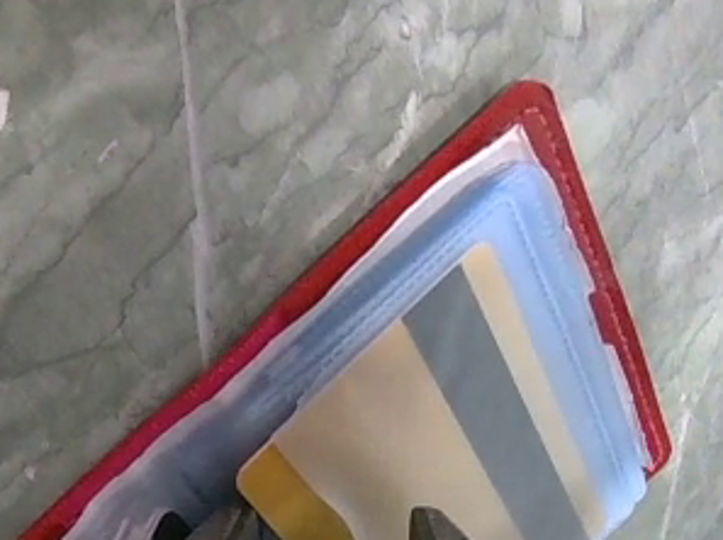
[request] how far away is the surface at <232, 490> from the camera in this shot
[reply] around 0.145 metres
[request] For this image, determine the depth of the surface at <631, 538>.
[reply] around 0.230 metres
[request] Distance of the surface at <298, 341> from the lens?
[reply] around 0.148 metres
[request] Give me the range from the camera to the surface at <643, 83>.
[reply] around 0.185 metres
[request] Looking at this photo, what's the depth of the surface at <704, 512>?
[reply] around 0.248 metres
